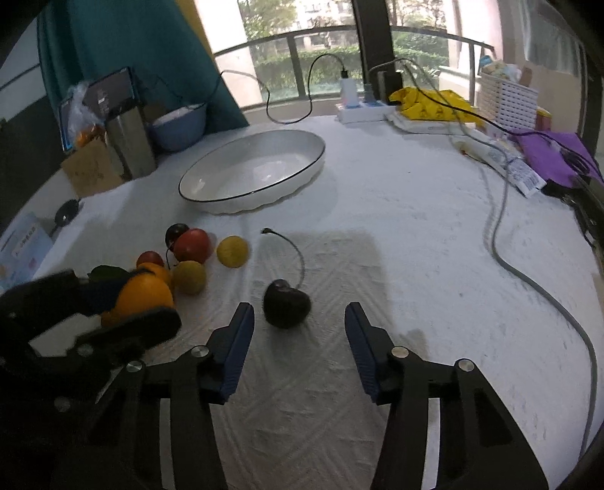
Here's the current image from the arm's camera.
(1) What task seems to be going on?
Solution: A gripper seems to be about to pick up a dark cherry from a white table.
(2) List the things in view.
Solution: In view are a black gripper, a dark cherry, other small fruits, a white dish, a blue bowl, cables, a white basket, a yellow item, a purple item, a teal curtain and windows.
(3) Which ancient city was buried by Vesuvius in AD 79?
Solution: Pompeii
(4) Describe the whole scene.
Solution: A black gripper reaches over a white-covered table towards a dark cherry with a long stem, with more small fruits to the left and an empty white dish behind. Cables, a white basket and yellow and purple items sit towards the right. Behind the table are a teal curtain and windows looking onto a railing and greenery.
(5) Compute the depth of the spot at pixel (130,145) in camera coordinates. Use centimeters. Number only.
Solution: 32.4
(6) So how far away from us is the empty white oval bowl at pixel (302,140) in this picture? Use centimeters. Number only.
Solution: 27.3
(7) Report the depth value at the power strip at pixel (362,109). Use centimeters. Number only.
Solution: 34.9
